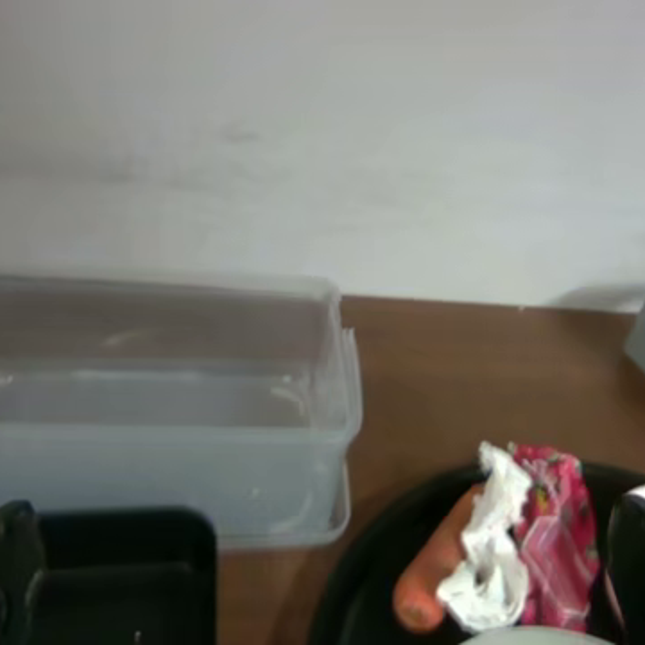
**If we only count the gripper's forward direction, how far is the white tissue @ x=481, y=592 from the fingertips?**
16.0cm

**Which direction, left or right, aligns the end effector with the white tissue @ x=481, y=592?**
right

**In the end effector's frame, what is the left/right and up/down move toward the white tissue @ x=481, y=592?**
right 8.7cm; down 21.2cm

